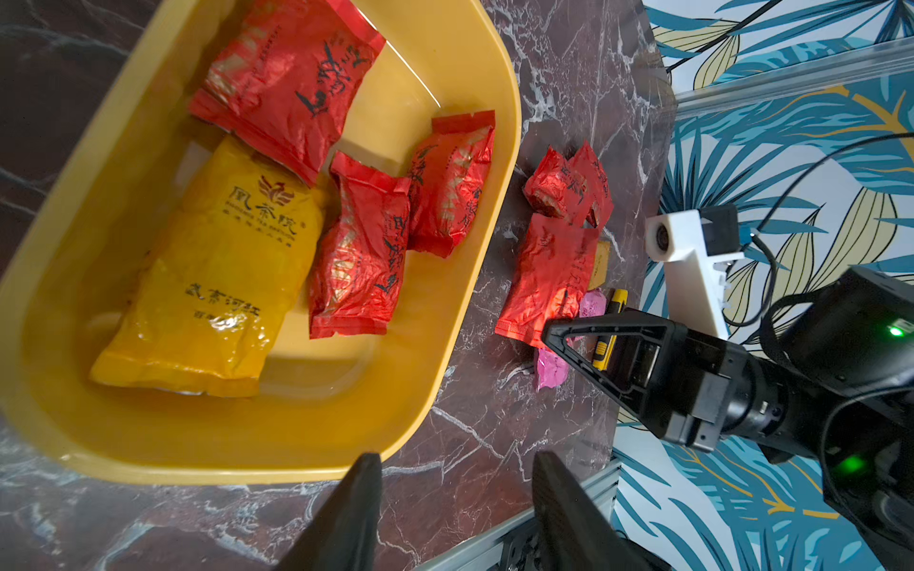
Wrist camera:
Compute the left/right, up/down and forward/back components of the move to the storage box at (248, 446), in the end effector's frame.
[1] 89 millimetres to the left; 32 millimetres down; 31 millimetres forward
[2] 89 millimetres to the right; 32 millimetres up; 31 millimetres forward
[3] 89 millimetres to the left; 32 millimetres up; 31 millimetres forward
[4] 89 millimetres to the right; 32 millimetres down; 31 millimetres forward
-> 1
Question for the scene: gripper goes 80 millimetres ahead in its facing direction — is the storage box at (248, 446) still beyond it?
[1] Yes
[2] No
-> 2
